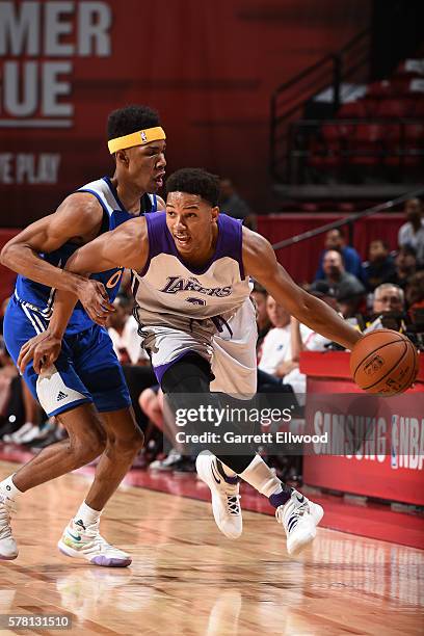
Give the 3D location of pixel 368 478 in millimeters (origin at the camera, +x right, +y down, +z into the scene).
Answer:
(1040, 1067, 12424)

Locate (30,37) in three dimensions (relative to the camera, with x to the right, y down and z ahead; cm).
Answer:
(-258, -398, 2654)

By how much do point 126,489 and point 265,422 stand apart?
114cm

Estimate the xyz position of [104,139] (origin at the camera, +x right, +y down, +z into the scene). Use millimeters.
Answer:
(-1517, -2514, 26363)

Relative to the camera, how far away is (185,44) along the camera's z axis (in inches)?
1044

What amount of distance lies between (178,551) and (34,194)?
1793 cm

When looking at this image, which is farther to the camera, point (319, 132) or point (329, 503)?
point (319, 132)

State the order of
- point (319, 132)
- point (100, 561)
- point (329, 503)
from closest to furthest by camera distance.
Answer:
point (100, 561) → point (329, 503) → point (319, 132)

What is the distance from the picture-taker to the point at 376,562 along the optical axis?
29.1ft

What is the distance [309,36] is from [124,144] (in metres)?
18.6

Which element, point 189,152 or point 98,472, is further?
point 189,152

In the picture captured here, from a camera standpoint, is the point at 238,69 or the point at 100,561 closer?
the point at 100,561

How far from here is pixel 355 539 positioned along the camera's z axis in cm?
1006

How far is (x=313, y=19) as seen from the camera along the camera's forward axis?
87.2 ft

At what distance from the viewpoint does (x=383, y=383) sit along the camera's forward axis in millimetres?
7547

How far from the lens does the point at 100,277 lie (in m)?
8.36

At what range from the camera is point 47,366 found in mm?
8036

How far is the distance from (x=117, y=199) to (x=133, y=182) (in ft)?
0.42

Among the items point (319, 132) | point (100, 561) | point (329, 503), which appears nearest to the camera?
point (100, 561)

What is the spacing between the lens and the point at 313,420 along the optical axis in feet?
42.0

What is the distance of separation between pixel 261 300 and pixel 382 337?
7476 millimetres

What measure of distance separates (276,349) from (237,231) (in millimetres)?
6773

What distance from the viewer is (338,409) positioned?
1244cm
